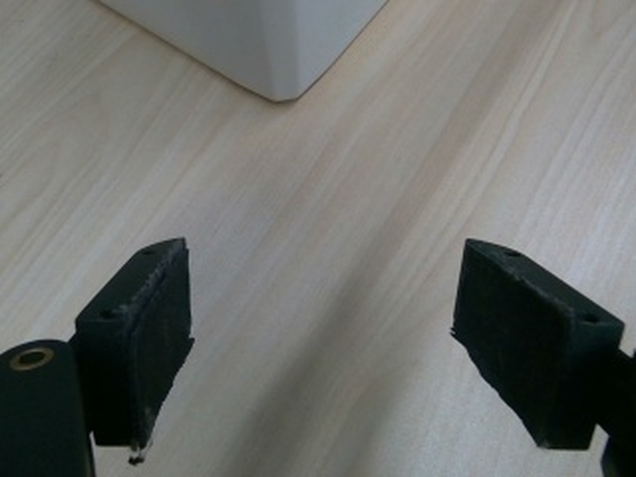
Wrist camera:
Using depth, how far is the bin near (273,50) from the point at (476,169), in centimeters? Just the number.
9.6
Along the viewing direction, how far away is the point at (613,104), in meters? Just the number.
0.197
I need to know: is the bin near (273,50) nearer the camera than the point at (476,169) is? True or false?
True.
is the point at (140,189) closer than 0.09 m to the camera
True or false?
False.
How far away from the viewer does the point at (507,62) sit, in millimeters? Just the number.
203
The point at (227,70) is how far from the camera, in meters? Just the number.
0.187
